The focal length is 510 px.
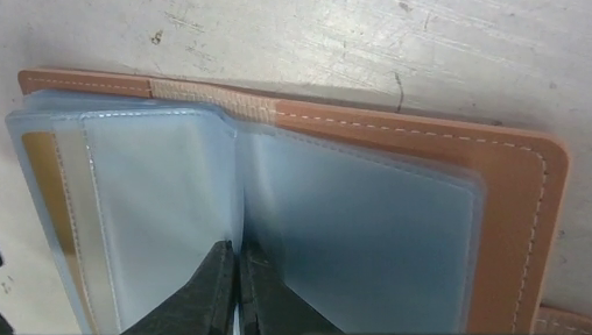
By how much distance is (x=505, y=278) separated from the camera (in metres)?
0.107

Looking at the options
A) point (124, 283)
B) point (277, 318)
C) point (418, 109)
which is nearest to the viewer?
point (277, 318)

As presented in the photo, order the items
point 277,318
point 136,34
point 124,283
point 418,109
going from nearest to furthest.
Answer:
point 277,318 → point 418,109 → point 136,34 → point 124,283

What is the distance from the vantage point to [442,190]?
10.6 cm

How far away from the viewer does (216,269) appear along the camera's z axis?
0.372 feet

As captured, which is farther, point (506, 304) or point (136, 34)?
point (136, 34)

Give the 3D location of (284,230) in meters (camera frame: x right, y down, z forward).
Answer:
(-0.003, 0.016, 0.130)

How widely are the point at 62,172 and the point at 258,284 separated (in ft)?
0.264

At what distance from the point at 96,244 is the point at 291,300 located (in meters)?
0.089

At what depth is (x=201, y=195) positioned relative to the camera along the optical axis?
0.463 feet

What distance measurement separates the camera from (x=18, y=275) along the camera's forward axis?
0.822 ft

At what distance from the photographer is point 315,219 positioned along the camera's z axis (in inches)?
4.89

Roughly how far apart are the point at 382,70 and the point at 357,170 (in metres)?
0.022

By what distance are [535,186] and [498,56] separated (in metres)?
0.025

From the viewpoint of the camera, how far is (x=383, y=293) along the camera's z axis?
0.400 feet

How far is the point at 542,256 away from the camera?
0.103 m

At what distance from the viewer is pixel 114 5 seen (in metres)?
0.135

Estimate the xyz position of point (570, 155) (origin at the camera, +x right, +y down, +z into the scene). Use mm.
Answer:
(49, -2, 96)

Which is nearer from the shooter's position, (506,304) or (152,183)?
(506,304)

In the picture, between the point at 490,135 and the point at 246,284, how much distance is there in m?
0.057

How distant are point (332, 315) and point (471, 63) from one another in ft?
0.234

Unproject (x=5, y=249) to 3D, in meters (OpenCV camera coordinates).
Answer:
(-0.149, 0.042, 0.244)
